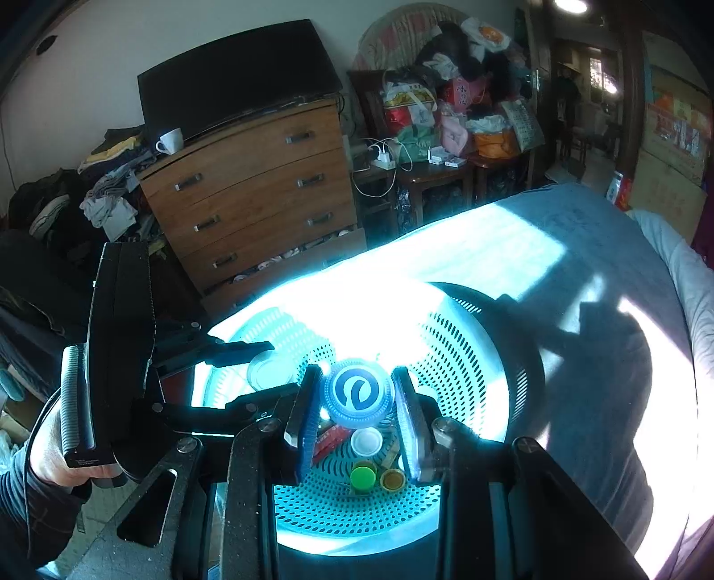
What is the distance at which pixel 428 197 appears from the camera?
48.32 inches

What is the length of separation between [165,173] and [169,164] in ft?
0.114

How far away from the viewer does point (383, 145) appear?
1.133 meters

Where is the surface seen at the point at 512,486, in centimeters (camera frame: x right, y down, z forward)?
(4.4, 5.1, 5.4)

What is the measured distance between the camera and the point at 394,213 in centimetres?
130.0

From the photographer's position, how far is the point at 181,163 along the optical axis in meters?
0.729

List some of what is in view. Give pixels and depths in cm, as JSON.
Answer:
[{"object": "green cap", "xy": [362, 477], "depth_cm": 26.7}, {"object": "blue logo cap", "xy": [357, 392], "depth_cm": 11.1}]

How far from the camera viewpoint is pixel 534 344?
38.1 cm

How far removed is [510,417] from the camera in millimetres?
313

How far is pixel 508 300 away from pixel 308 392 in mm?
466

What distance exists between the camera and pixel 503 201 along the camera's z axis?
2.272ft

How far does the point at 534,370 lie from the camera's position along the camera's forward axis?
35.2cm

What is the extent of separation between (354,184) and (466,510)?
1224mm

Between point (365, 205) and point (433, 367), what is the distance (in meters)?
1.024

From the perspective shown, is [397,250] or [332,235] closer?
[397,250]

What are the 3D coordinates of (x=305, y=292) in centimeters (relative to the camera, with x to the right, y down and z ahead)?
(-7.2, -1.4, 38.5)

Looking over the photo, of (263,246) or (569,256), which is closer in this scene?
(569,256)

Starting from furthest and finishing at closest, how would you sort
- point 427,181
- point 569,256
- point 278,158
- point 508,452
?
1. point 427,181
2. point 278,158
3. point 569,256
4. point 508,452
